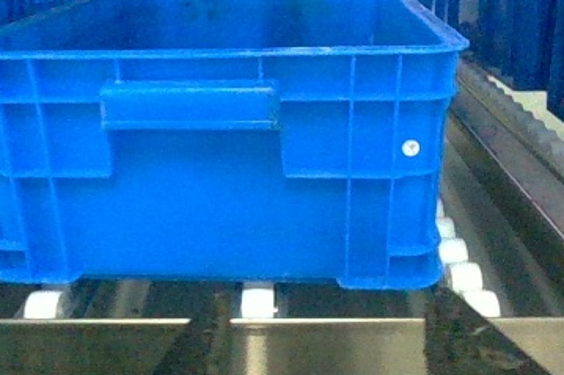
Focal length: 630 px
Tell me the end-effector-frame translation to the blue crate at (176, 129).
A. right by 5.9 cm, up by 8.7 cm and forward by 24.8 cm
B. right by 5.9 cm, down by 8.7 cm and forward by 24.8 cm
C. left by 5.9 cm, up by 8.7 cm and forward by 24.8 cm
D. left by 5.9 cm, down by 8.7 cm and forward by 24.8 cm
D.
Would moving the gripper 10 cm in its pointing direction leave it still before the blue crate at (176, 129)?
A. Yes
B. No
A.
